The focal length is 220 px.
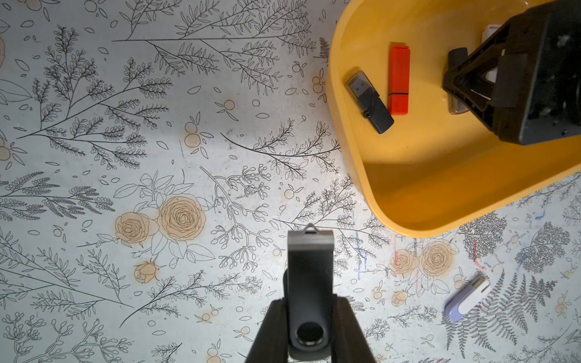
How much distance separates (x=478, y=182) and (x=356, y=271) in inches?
5.43

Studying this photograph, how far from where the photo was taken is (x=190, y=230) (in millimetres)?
209

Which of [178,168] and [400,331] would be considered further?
[400,331]

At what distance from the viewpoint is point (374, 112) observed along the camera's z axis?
19.6cm

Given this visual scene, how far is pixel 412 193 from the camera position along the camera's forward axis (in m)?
0.213

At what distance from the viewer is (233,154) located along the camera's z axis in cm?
20.2

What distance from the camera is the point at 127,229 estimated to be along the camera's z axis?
20.4 centimetres

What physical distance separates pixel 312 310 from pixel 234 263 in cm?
15.3

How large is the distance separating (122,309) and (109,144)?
0.138 meters

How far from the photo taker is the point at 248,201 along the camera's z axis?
21.0 centimetres

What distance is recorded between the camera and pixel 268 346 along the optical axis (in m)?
0.068

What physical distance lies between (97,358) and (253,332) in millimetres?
141

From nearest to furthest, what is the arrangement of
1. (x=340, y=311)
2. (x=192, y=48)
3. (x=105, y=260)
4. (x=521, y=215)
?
1. (x=340, y=311)
2. (x=192, y=48)
3. (x=105, y=260)
4. (x=521, y=215)

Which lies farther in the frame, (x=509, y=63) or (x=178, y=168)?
(x=178, y=168)

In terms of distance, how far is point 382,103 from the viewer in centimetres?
19.5

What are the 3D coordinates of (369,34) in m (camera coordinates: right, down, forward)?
(0.068, -0.117, 0.187)

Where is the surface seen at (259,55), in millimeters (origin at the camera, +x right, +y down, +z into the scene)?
(-25, -99, 191)

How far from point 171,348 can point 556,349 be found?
1.542 ft

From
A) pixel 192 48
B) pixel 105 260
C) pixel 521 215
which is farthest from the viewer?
pixel 521 215

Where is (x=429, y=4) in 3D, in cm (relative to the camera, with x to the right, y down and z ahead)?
(11.6, -13.8, 17.9)

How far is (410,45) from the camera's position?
0.197 metres

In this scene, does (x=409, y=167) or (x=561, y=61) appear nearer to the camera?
(x=561, y=61)
